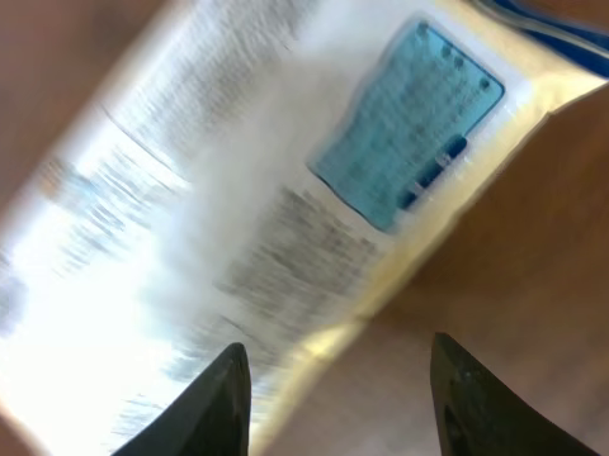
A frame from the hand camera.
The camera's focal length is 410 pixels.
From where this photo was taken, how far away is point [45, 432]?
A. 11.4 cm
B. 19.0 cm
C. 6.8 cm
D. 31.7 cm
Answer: B
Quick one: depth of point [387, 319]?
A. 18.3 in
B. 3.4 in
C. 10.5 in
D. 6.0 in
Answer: D
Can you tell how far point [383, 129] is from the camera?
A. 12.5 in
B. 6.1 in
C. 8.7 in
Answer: B
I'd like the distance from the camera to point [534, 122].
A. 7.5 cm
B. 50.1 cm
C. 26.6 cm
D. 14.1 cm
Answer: D
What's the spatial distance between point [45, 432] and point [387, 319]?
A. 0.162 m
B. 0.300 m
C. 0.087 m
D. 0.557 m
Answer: A
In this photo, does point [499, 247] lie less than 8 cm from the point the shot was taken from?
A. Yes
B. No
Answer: B
